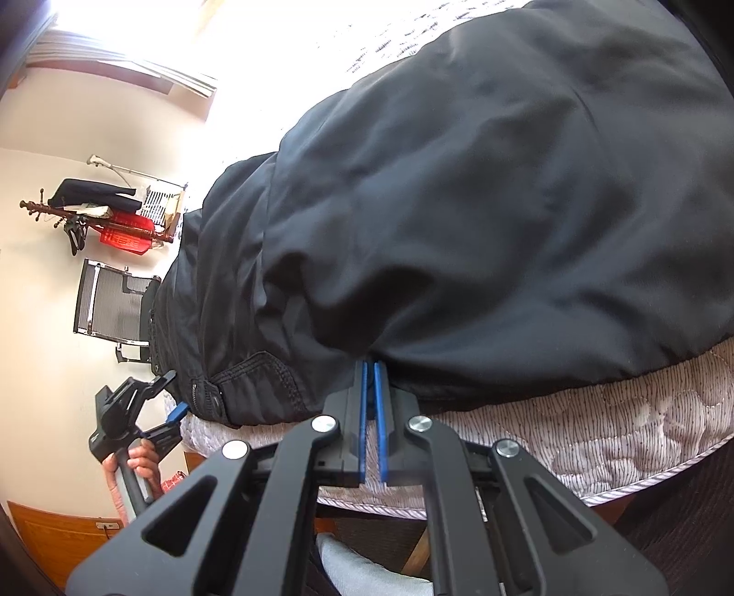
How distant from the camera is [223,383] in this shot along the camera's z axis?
20.6 centimetres

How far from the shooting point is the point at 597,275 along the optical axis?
0.209ft

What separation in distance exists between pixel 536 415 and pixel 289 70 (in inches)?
20.43

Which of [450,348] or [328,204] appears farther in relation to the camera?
[328,204]

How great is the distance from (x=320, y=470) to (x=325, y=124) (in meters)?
0.17

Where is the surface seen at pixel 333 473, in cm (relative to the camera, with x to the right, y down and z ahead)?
(-0.9, 4.4, 6.1)

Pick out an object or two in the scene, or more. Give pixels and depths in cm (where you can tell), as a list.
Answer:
- coat rack (106,220)
- mesh chair (110,303)
- pants (482,206): 8.6 cm

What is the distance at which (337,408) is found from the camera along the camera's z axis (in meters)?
0.09

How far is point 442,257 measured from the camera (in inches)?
3.55

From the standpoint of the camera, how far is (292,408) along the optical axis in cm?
14.8

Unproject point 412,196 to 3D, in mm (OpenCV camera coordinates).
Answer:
(16, -38, 97)

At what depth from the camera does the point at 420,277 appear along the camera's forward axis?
9.4 centimetres

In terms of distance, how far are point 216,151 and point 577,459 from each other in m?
0.72

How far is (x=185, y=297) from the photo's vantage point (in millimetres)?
278

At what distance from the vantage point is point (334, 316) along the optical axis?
0.389ft

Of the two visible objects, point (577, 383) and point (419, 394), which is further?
point (419, 394)

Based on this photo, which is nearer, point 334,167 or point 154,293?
point 334,167

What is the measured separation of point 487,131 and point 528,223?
37 millimetres
